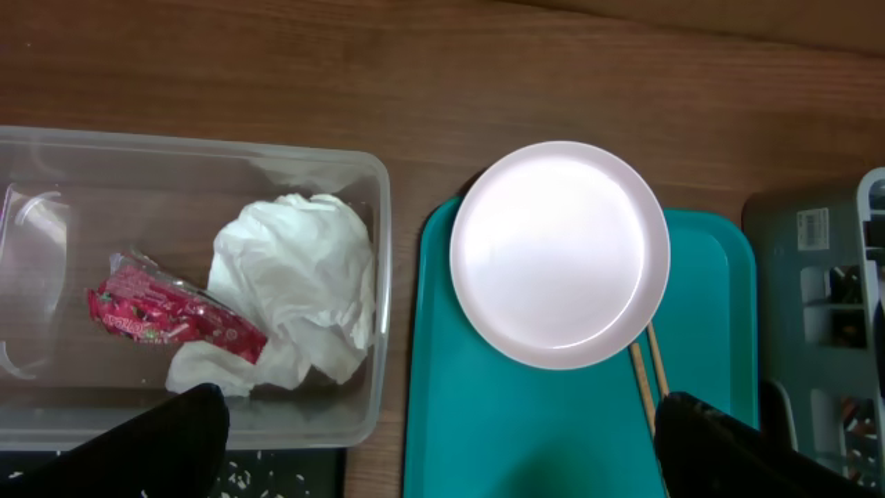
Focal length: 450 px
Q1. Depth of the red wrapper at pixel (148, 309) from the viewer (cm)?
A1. Looks like 32.5 cm.

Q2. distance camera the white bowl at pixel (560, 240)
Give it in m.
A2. I'd say 0.390 m.

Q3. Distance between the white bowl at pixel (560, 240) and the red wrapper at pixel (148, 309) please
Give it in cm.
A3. It comes to 32.8 cm.

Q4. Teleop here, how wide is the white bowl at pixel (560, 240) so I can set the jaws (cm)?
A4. Around 18.6 cm across.

